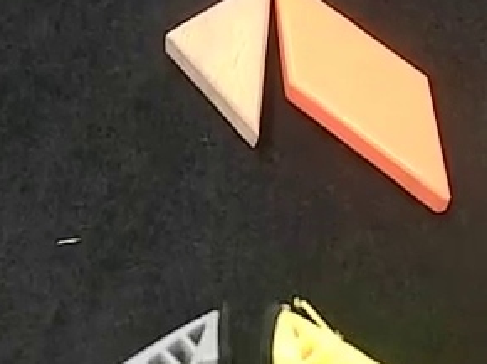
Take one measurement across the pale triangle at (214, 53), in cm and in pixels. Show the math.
True size: about 2.5 cm
Opposite edges: (165, 49), (264, 59)
Size in the image = sqrt((264 - 165)^2 + (59 - 49)^2) = 100 px
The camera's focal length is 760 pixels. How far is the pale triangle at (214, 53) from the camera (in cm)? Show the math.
Distance from the camera = focal length * true size / size in the image = 760 * 2.5 / 100 = 19.0 cm
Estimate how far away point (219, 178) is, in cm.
18.3
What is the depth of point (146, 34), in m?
0.196
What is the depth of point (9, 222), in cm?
17.4
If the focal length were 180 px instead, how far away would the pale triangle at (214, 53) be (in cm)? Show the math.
Distance from the camera = focal length * true size / size in the image = 180 * 2.5 / 100 = 4.5 cm
